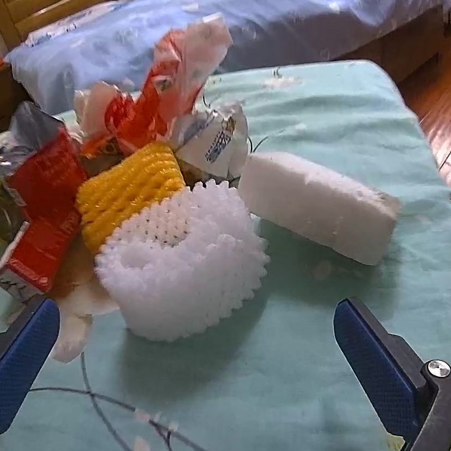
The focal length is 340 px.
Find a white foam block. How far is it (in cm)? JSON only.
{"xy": [288, 190], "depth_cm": 15.1}
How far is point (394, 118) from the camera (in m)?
0.230
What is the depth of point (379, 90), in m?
0.266
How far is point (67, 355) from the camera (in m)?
0.165
